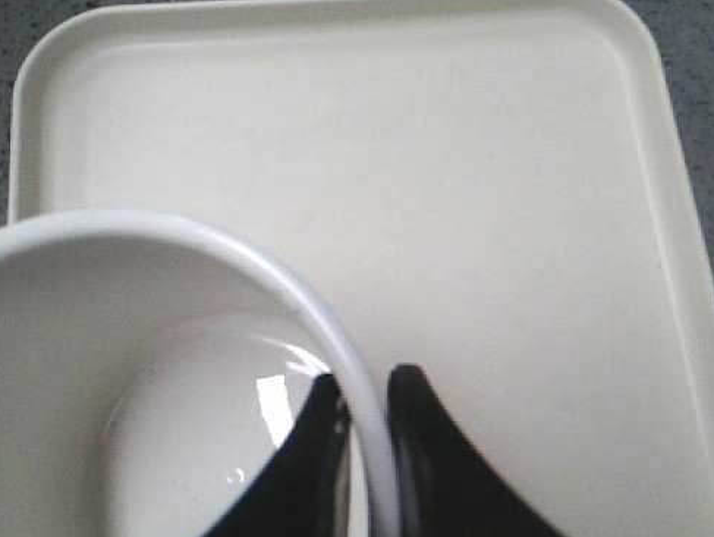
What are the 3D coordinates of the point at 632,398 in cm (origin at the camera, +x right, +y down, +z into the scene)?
(8.7, 4.1, 23.2)

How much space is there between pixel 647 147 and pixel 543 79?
0.04 metres

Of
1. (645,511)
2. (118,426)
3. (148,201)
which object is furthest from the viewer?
(148,201)

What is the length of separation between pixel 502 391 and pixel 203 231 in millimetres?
142

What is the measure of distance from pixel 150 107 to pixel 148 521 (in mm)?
145

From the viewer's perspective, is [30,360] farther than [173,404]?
No

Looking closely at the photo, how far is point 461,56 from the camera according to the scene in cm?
26.0

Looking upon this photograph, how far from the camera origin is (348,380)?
0.11 metres

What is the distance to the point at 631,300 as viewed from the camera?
23.9 cm

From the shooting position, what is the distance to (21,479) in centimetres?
14.7

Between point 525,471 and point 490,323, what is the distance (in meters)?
0.05

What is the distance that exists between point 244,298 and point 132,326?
0.03 meters

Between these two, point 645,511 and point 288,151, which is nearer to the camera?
point 645,511

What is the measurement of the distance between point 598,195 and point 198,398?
0.15 meters

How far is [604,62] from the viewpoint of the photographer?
0.850 feet

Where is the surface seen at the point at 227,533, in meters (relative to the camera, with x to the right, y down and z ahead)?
(-0.012, 0.026, 0.072)

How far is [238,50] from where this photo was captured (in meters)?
0.26

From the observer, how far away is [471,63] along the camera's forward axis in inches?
10.19

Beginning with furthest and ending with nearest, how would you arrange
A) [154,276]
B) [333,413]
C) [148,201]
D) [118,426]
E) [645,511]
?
[148,201], [645,511], [118,426], [154,276], [333,413]

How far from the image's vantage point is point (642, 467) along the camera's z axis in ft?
0.75

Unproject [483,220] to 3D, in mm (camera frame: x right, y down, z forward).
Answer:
(43, -16, 245)

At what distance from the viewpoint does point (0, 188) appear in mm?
247

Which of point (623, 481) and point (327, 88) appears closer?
point (623, 481)
